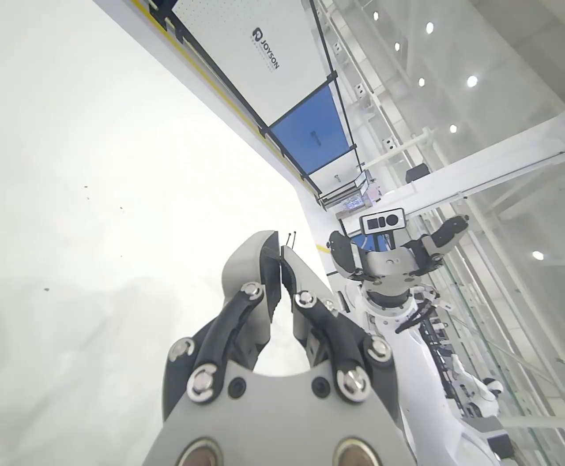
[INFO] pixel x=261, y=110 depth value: 213.0cm
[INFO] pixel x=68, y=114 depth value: 17.8cm
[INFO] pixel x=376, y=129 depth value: 426.7cm
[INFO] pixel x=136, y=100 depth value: 25.7cm
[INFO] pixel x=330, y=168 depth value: 342.6cm
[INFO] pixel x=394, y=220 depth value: 31.6cm
